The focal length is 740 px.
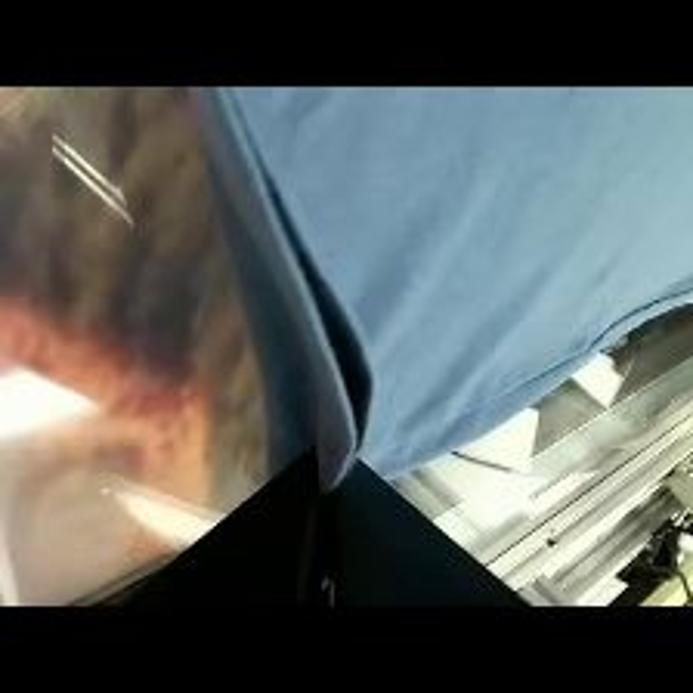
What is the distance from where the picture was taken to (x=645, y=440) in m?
0.436

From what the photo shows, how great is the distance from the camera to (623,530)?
56.7 cm

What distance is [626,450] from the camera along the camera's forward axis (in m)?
0.424

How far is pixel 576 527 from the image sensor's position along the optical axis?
1.466 feet

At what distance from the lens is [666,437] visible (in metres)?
0.462

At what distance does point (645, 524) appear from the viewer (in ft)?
1.953
